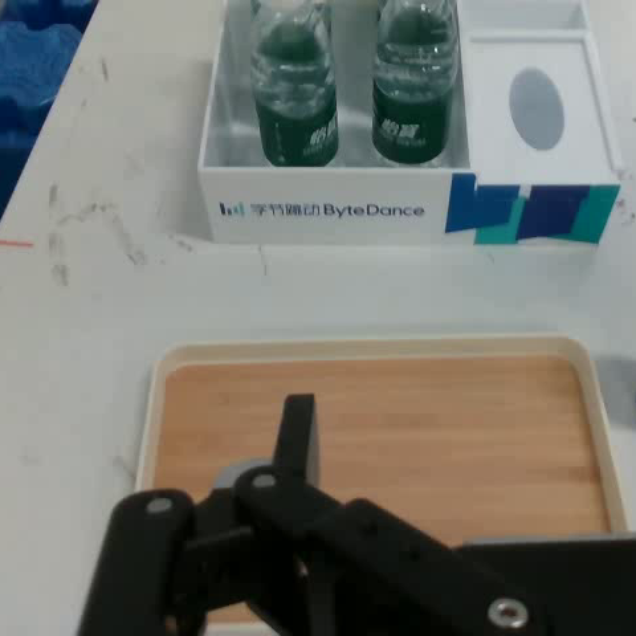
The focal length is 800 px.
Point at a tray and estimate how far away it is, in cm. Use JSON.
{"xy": [517, 403], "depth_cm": 49.9}
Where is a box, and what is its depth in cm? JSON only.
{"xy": [534, 158], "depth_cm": 55.5}
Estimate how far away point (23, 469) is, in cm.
48.4
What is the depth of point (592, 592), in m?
0.107
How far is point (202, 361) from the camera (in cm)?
52.3
